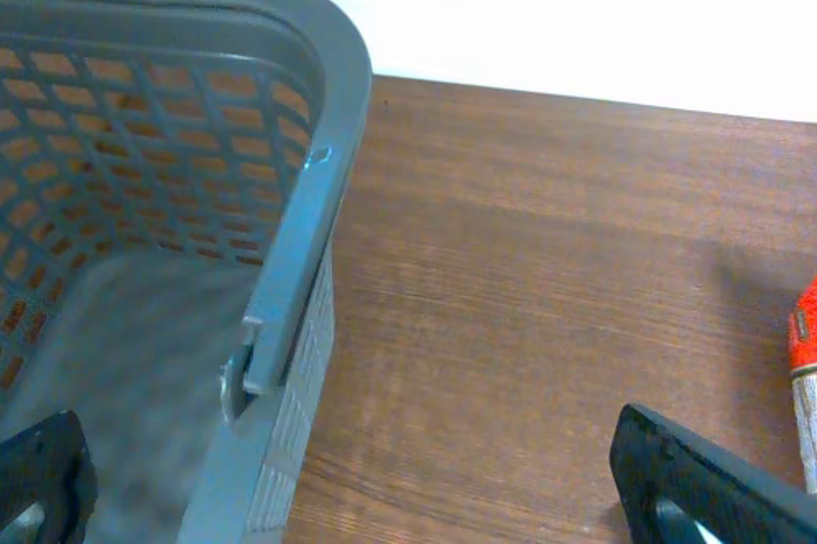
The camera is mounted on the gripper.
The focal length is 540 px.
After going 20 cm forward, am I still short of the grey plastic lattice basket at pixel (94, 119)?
Yes.

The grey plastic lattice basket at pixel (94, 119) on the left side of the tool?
Yes.

